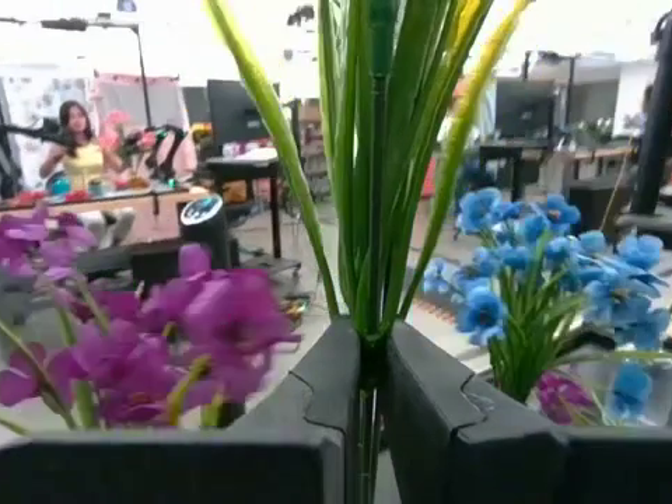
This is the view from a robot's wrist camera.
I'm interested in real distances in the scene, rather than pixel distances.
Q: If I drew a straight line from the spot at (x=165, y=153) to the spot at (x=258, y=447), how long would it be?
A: 10.4 feet
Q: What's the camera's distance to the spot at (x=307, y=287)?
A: 11.1 feet
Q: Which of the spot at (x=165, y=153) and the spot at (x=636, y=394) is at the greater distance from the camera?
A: the spot at (x=165, y=153)
